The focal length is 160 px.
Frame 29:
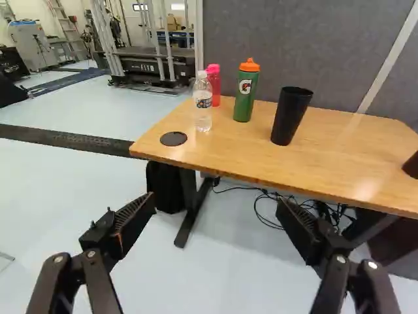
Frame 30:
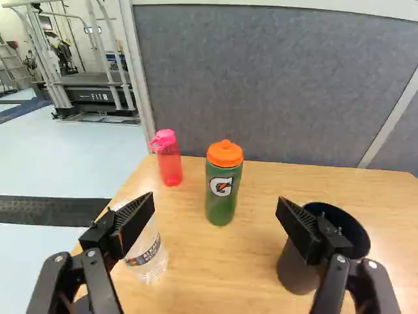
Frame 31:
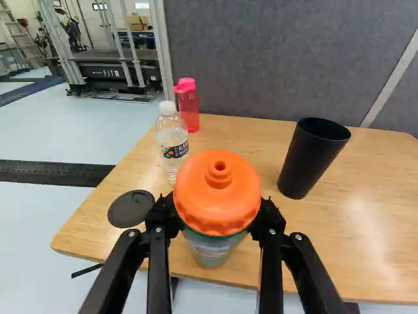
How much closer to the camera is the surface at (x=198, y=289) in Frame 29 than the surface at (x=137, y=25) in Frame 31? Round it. 346 centimetres.
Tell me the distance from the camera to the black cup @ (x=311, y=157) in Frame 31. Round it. 28 centimetres.
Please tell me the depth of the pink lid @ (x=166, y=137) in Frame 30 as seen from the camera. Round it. 40 centimetres.
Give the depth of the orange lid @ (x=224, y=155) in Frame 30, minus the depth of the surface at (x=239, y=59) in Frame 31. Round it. -29 centimetres.
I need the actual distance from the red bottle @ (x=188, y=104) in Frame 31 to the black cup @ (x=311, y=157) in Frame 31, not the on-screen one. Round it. 39 centimetres.
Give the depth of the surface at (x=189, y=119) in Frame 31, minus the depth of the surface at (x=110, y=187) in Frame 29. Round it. -74 centimetres.
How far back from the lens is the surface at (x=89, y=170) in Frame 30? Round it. 160 centimetres.
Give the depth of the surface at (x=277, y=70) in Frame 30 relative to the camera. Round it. 46 centimetres.
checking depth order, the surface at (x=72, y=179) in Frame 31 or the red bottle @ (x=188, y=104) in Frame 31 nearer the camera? The red bottle @ (x=188, y=104) in Frame 31.
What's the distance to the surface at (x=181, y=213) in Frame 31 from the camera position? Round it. 11 centimetres.
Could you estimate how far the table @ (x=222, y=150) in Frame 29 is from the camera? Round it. 49 centimetres.
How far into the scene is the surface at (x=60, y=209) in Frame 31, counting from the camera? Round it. 110 centimetres.
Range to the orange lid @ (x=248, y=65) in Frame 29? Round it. 52 centimetres.
